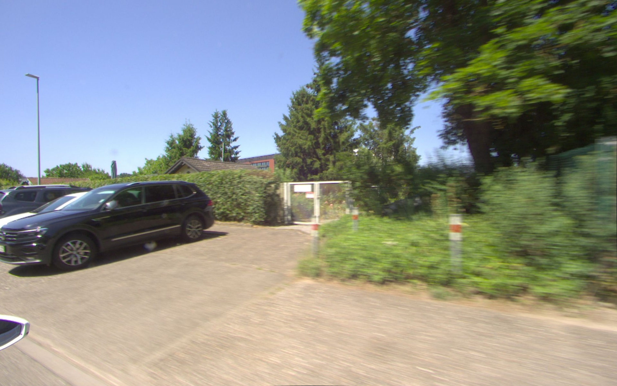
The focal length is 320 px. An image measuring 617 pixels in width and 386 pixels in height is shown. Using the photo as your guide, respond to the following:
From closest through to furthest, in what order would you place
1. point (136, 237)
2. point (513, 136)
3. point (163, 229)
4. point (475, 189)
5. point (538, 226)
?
point (538, 226)
point (475, 189)
point (136, 237)
point (163, 229)
point (513, 136)

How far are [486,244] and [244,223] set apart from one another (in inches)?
331

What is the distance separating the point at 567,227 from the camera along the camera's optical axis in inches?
184

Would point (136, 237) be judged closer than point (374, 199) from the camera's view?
Yes

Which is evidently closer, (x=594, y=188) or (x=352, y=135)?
(x=594, y=188)

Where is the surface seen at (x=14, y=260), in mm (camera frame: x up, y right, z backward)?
(-1081, -5388, -5768)

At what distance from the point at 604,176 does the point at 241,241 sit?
677 cm

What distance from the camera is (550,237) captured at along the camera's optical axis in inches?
149

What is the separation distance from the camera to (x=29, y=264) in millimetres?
6598

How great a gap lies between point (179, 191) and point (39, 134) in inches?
698

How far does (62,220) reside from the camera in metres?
6.17

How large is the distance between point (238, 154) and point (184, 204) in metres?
44.7

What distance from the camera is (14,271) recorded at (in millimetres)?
6166

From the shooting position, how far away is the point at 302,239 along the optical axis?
319 inches

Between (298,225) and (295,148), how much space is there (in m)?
14.6

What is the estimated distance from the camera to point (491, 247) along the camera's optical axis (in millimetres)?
4394

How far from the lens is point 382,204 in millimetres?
8448

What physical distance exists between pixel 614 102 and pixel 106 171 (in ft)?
158

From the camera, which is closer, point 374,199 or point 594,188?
point 594,188

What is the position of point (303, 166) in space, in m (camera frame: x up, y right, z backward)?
(2.45, -0.46, -25.13)

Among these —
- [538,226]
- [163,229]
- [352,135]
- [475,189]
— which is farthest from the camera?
[352,135]

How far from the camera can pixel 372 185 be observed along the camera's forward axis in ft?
29.6

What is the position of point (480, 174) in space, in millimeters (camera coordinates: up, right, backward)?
(508, 3733, -6870)
